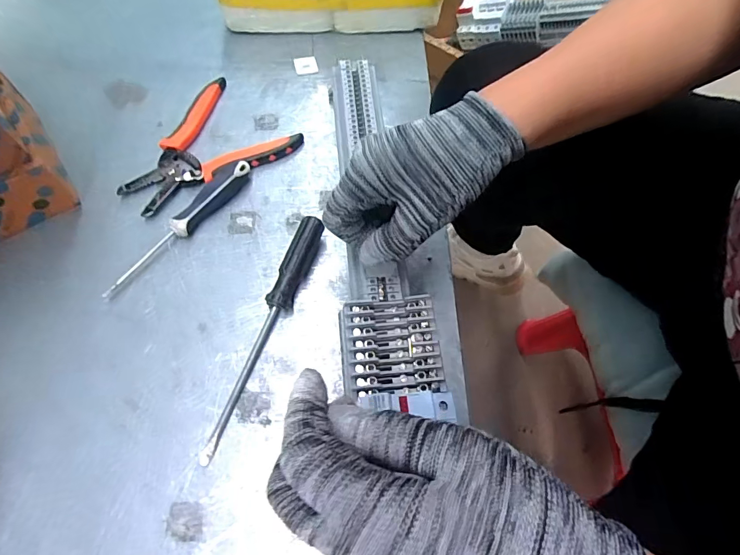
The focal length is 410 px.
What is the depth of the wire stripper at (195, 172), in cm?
39.8
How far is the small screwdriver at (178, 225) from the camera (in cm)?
35.6
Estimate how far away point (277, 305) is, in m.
0.311
